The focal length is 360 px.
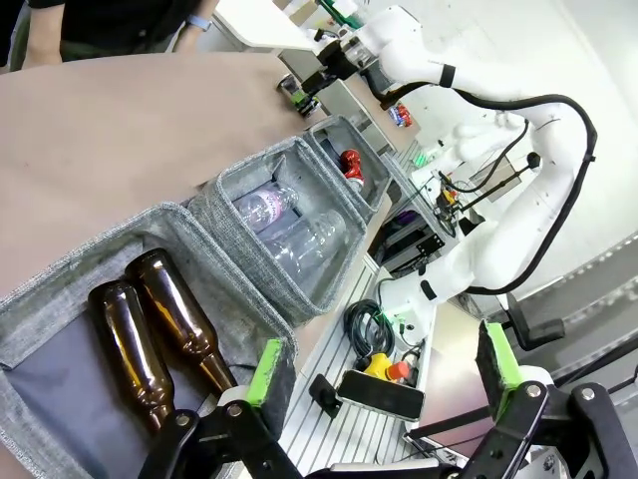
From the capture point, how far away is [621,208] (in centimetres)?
271.0

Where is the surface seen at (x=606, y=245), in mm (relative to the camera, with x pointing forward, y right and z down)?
(2945, 3012, 9)

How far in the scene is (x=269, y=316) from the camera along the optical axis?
391mm

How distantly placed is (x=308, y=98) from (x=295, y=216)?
1.311 feet

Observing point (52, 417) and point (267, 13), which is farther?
point (267, 13)

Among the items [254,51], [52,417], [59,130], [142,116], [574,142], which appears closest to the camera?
[52,417]

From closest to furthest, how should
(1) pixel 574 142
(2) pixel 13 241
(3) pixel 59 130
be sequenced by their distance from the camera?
1. (2) pixel 13 241
2. (3) pixel 59 130
3. (1) pixel 574 142

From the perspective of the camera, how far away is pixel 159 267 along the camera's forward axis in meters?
0.342

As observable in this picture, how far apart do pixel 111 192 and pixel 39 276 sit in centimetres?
21.2

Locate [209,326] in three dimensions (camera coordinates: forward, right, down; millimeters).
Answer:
(357, -114, 85)

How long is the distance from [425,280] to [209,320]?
67.8cm

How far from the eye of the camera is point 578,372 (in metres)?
0.476

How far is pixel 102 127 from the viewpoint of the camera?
423 millimetres

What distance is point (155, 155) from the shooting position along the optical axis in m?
0.478

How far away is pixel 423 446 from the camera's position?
2.543 ft

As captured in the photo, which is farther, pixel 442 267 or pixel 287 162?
pixel 442 267

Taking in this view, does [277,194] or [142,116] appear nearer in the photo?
[142,116]

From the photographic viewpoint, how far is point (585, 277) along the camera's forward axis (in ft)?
10.286

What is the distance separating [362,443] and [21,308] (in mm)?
682

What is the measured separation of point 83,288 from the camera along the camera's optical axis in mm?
301

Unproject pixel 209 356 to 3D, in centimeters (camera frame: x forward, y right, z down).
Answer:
(34.9, -11.4, 11.5)

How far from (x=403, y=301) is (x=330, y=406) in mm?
378

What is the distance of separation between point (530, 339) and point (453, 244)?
1213mm
